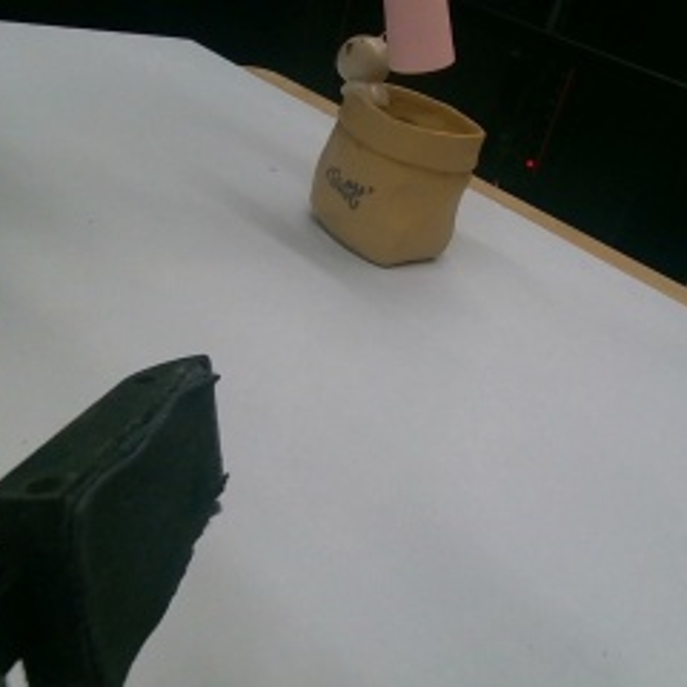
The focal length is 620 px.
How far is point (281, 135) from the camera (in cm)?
47.3
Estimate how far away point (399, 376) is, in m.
0.257
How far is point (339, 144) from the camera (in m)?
0.325
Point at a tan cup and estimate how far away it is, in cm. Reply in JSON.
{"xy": [402, 150], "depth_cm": 30.1}
